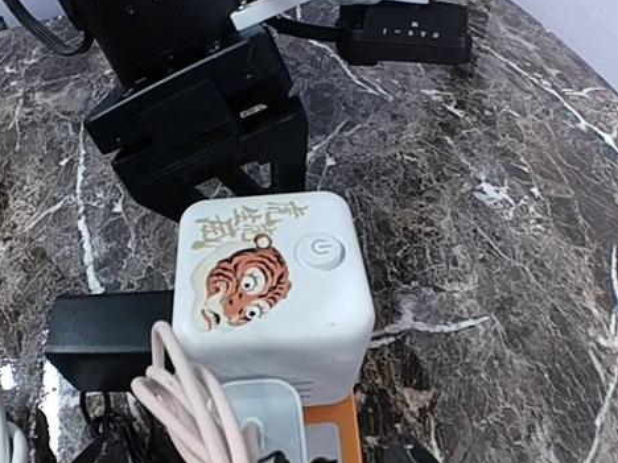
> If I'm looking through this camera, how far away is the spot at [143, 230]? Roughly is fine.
Looks like 0.25 m.
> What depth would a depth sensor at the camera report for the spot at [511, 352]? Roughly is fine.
I'd estimate 0.21 m.
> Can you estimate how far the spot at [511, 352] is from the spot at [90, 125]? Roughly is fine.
Looks like 0.22 m.
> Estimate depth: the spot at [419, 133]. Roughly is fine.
Around 0.32 m.
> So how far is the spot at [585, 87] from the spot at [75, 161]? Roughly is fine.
0.47 m
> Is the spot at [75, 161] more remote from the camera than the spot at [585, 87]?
No
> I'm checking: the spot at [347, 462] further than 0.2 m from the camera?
No
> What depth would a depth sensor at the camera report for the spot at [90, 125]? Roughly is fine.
About 0.13 m from the camera.
